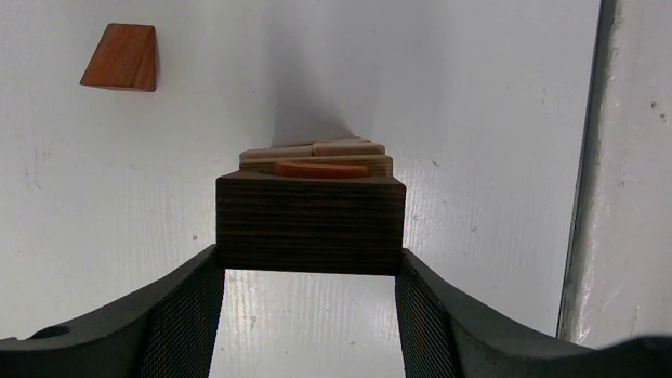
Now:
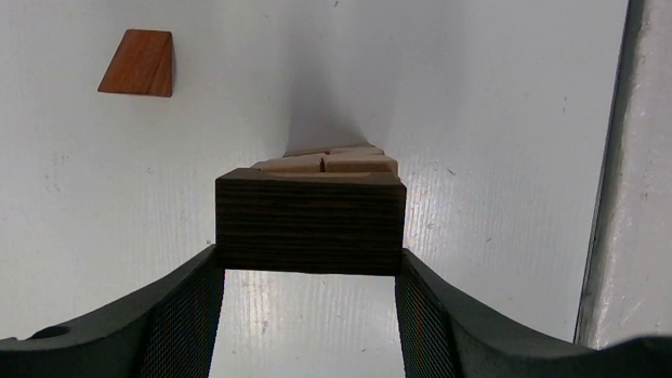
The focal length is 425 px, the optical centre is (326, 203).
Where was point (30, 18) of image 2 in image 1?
[7, 12]
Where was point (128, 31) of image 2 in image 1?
[109, 26]
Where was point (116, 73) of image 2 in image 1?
[98, 66]
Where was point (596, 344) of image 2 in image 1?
[580, 331]
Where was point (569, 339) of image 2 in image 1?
[554, 327]
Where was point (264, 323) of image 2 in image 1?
[252, 318]
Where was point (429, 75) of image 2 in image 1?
[412, 68]
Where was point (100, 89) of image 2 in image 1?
[82, 82]
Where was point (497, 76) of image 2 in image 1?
[478, 68]
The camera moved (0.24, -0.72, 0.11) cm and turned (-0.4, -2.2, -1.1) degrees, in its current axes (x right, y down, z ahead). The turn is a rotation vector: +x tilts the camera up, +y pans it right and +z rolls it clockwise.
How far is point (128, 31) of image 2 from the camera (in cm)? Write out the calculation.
In image 1: (109, 26)
Lens distortion: small
Corrected for the turn = (109, 26) rotated by (0.4, 2.2, 1.1) degrees = (132, 22)
Disparity in y = 22 - 31 = -9 px, too small to triangulate
Depth by eye: about 27.3 cm
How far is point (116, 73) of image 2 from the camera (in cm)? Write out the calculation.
In image 1: (98, 66)
Lens distortion: small
Corrected for the turn = (98, 66) rotated by (0.4, 2.2, 1.1) degrees = (121, 61)
Disparity in y = 61 - 73 = -12 px
Pixels from centre = 61 - 203 = -142 px
Depth = (focal length * move down - pixels from centre * move ahead) / disparity = (425 * (-0.72) - (-142) * 0.11) / (-12) = (-306 - (-15.62)) / (-12) = -290.38 / (-12) = 24.2 cm
